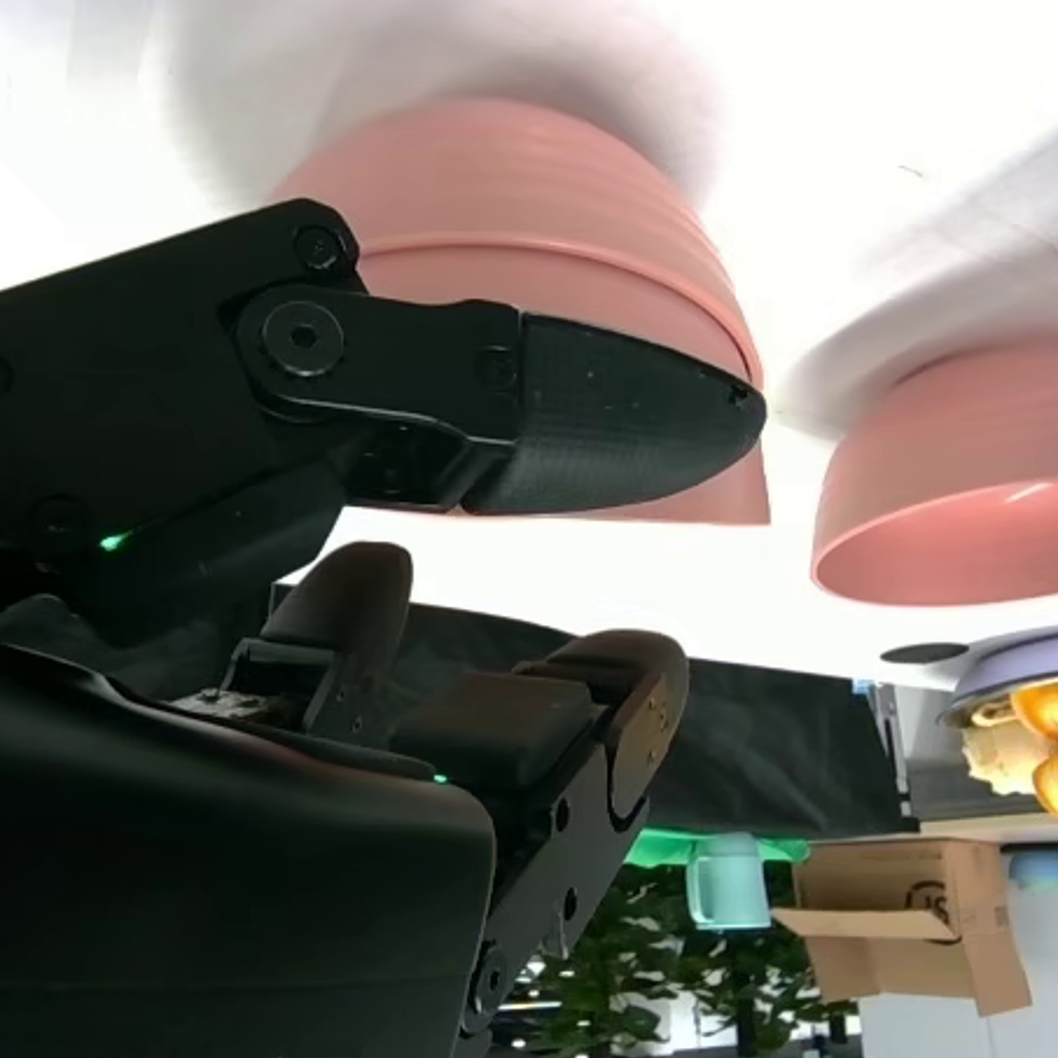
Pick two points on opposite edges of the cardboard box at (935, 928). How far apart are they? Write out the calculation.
Actual span ≈ 43.8 cm
Opposite edges: (798, 934), (1010, 925)
Apparent span = √((1010 − 798)² + (934 − 925)²) = 212 px
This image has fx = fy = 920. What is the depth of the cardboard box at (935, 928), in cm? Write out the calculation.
Distance = focal length × actual span ÷ apparent span = 920 × 43.8 ÷ 212 = 190.1 cm
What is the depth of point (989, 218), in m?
0.230
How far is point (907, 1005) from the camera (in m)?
2.275
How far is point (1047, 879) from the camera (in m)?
1.998
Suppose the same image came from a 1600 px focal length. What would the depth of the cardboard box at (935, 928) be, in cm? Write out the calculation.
Distance = focal length × actual span ÷ apparent span = 1600 × 43.8 ÷ 212 = 330.6 cm
